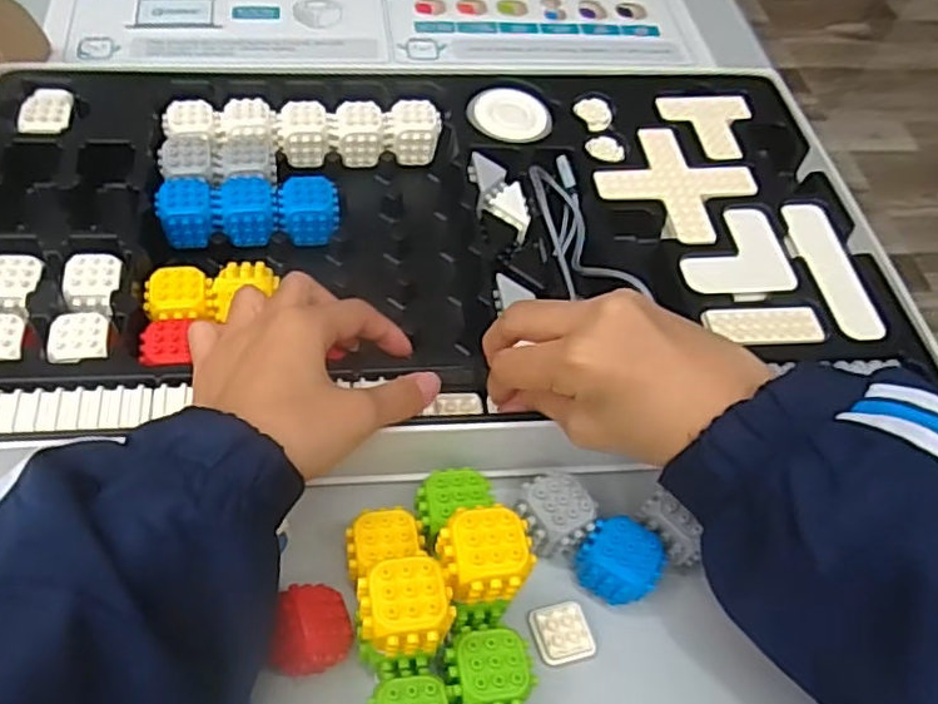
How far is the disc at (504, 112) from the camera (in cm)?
49.8
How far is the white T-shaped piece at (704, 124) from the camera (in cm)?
50.0
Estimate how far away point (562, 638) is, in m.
0.35
